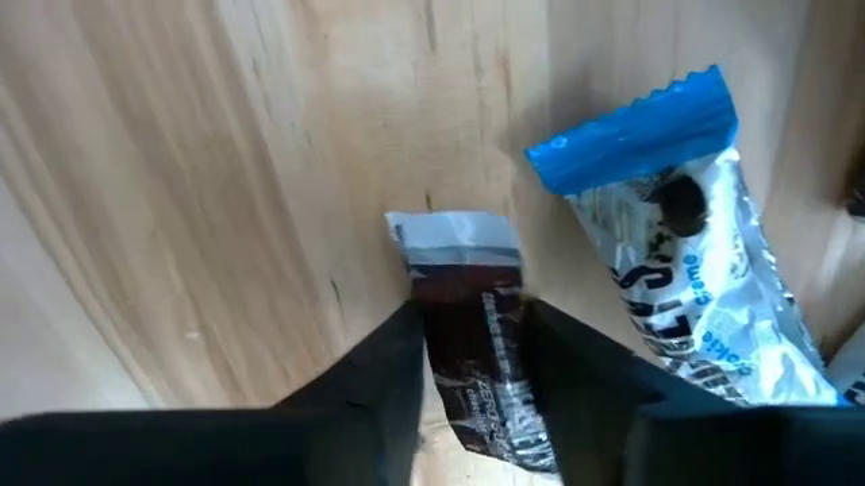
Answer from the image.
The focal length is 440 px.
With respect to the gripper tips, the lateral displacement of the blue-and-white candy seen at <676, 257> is 3.0 centimetres right.
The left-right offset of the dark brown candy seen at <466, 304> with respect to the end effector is 0.5 centimetres left.
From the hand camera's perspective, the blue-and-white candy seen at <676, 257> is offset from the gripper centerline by 2.7 centimetres up.
